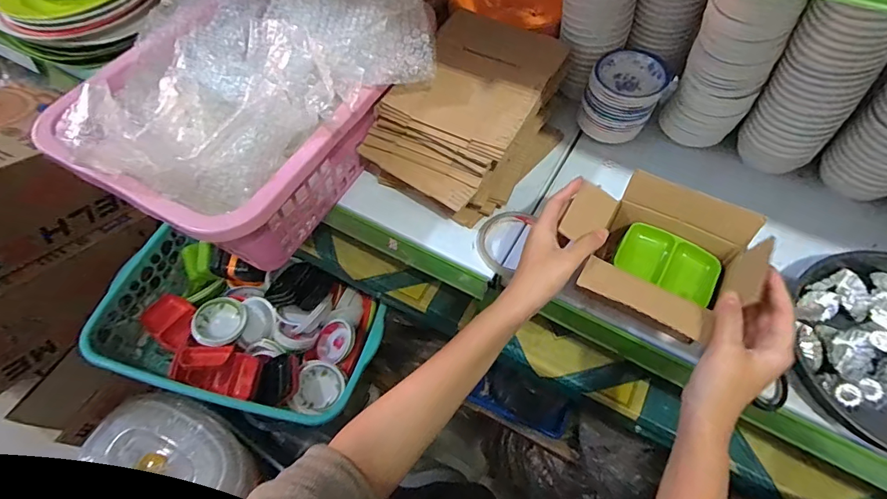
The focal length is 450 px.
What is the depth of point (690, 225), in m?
0.419
